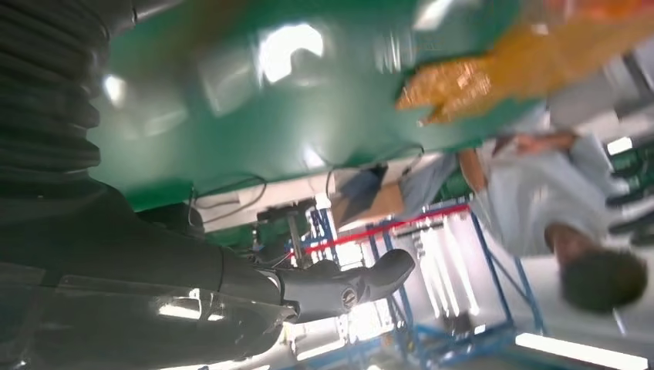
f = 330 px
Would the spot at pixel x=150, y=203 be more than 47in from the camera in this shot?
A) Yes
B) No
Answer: B)
